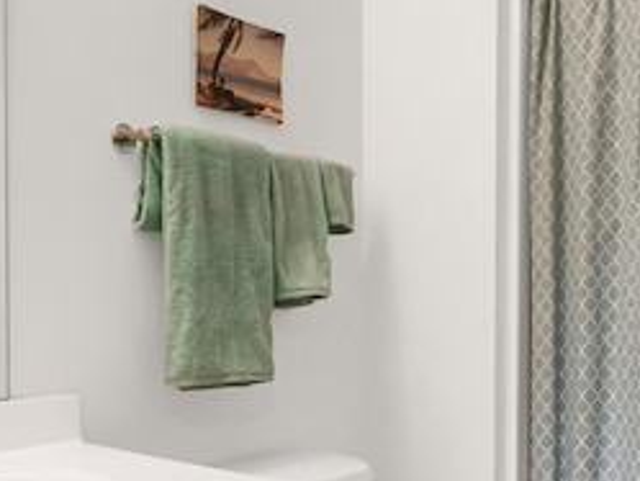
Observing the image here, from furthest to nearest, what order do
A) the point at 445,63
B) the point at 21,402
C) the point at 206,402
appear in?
1. the point at 445,63
2. the point at 206,402
3. the point at 21,402

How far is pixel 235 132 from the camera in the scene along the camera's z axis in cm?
175

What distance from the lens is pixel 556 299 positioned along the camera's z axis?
70.8 inches

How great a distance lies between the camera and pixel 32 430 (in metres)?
1.32

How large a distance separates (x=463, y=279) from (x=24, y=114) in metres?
1.01

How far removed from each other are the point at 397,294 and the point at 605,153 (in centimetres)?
59

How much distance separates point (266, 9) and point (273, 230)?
531 millimetres

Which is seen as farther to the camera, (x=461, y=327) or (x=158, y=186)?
(x=461, y=327)

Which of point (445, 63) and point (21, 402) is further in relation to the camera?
point (445, 63)

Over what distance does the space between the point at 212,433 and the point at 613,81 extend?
1.15m

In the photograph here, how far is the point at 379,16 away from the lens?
2.07 meters

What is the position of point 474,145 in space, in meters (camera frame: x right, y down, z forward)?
(0.36, -0.22, 1.89)

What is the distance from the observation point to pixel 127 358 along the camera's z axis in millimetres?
1512

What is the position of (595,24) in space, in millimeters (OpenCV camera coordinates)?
(609, -472, 1789)

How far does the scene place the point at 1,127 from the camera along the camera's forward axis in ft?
4.44

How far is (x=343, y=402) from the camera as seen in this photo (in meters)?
1.97

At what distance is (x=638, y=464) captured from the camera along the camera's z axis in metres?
1.65

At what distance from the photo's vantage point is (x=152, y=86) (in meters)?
1.58

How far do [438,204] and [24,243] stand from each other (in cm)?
97

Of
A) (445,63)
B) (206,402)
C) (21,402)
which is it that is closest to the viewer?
(21,402)

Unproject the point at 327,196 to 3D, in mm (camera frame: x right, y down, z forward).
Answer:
(20, -92, 1767)

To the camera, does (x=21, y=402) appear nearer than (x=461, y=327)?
Yes

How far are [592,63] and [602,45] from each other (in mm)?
44
